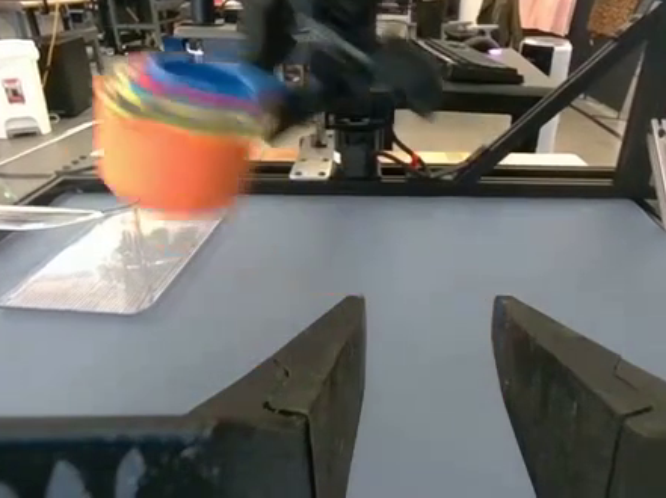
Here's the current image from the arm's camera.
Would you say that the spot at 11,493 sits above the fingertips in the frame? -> no
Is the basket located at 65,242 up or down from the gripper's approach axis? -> down
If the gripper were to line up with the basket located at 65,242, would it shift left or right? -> left
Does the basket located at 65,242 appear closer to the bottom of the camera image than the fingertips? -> no
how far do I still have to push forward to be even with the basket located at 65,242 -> 22.6 cm
